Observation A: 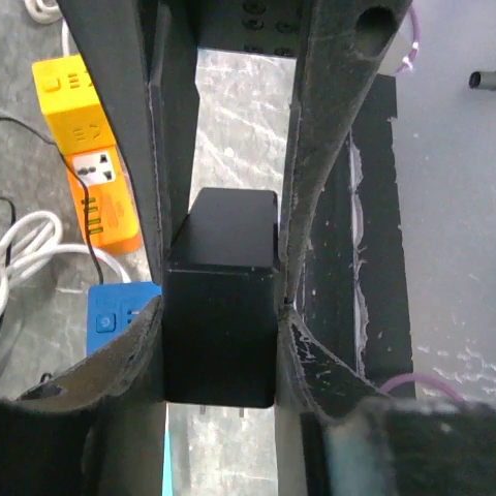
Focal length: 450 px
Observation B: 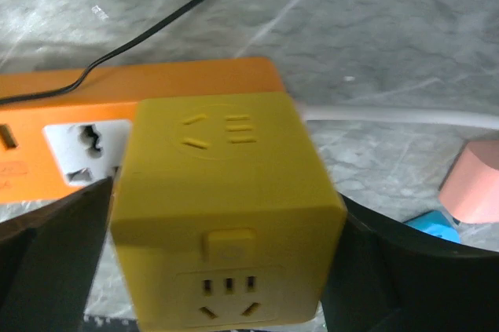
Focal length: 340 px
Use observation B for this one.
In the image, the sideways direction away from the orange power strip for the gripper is right.
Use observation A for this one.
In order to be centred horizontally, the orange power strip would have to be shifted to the right.
